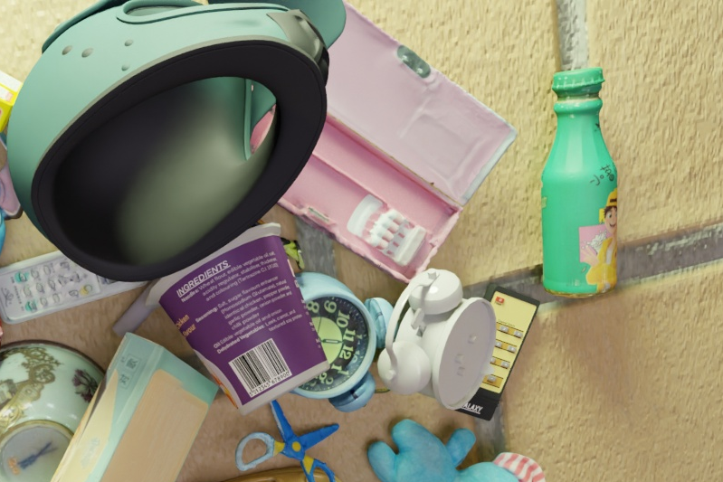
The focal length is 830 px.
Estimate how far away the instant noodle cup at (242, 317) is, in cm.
67.8
